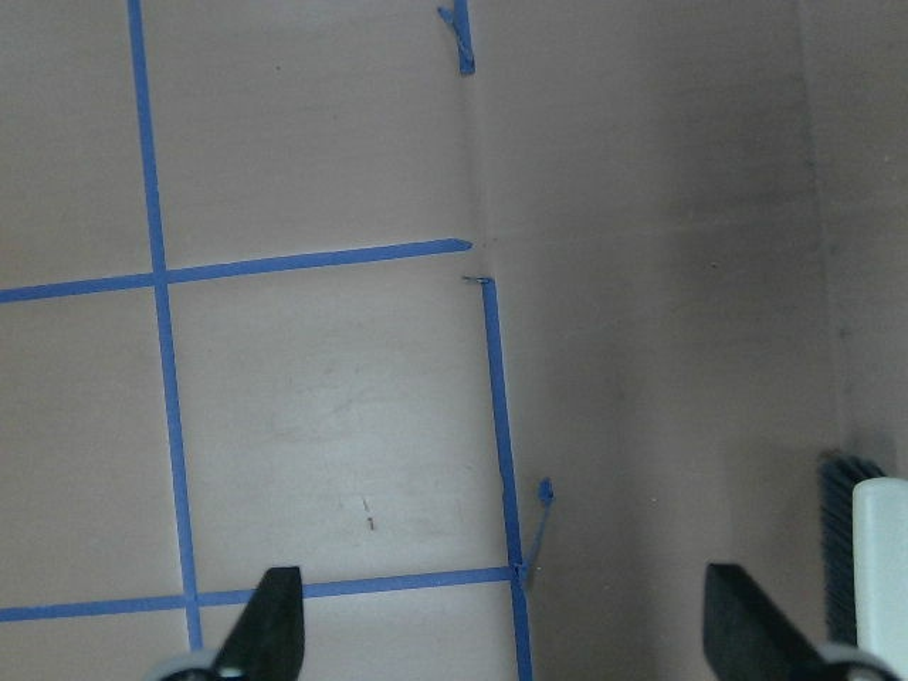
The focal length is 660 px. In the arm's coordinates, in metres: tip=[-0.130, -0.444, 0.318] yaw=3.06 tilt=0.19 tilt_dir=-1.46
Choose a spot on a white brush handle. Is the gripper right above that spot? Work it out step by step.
White brush handle: pixel (881, 497)
Going straight down, the gripper lands at: (495, 453)
Error right in the image ≈ 0.237 m
Error up in the image ≈ -0.025 m
Image right, in the arm's axes = (cos(yaw), sin(yaw)) = (cos(3.06), sin(3.06)) = (-0.997, 0.082)
Image up, in the arm's axes = (-sin(yaw), cos(yaw)) = (-0.082, -0.997)
Move = error right × image right + error up × image up = 0.237 × (-0.997, 0.082) + (-0.025) × (-0.082, -0.997) = (-0.234, 0.044) m
Goal = tip + move = (-0.130, -0.444) + (-0.234, 0.044) = (-0.364, -0.400) m
Length of the move = √((-0.234)² + 0.044²) = 0.238 m
Lined up (within 0.02 m)? 0.238 ≥ 0.02, so no
